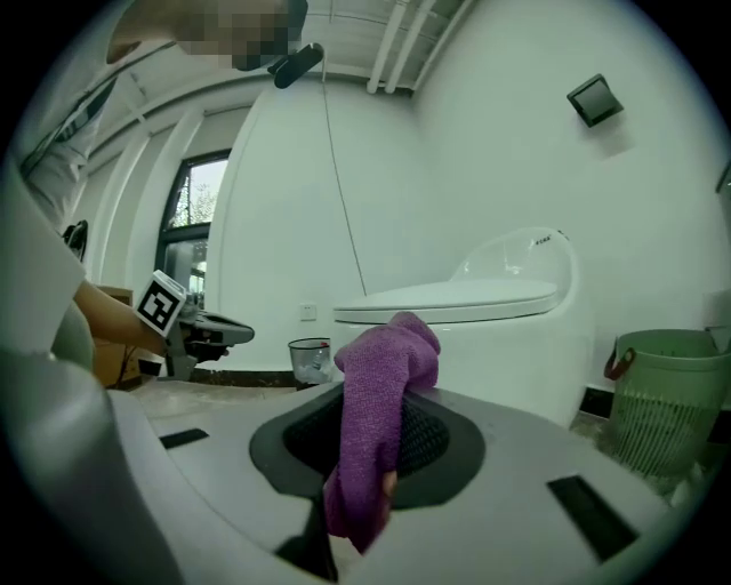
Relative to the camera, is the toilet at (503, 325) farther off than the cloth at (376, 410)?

yes

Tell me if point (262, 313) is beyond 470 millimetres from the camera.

yes

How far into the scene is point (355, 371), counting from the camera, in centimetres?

It's about 8.7 centimetres away.

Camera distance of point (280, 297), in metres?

The camera is 0.920 metres from point (280, 297).

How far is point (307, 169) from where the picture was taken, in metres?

Close to 1.001 metres.

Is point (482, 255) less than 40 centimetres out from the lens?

no

